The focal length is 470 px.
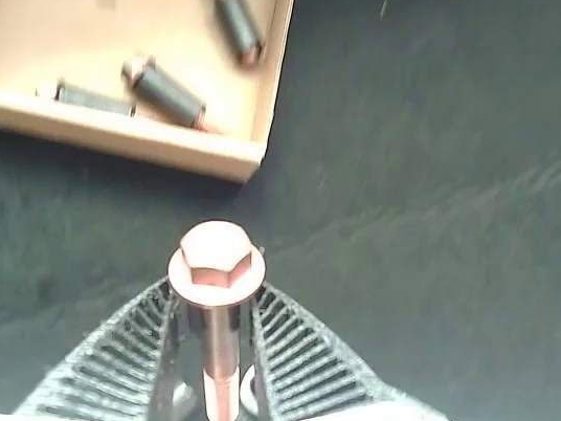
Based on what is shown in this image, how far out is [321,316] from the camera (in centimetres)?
26.6

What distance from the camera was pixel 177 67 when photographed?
12.21 inches

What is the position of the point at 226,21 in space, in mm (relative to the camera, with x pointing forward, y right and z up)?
(315, -36, 125)

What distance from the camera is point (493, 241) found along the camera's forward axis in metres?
0.300

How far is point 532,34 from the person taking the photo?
1.208 ft

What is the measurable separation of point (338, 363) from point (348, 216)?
201 millimetres

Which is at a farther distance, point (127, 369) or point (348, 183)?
point (348, 183)

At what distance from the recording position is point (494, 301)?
285mm

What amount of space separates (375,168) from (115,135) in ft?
0.523

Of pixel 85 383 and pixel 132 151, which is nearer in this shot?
pixel 85 383

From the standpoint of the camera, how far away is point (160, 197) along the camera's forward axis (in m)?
0.277

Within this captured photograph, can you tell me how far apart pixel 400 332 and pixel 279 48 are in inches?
7.14

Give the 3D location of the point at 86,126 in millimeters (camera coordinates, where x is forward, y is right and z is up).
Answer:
(250, -104, 45)

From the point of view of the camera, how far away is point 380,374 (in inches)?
10.22

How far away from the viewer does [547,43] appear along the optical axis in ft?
1.204

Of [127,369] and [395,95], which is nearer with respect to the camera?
[127,369]

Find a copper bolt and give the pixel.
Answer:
(216,267)

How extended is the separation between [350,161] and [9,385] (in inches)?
8.95
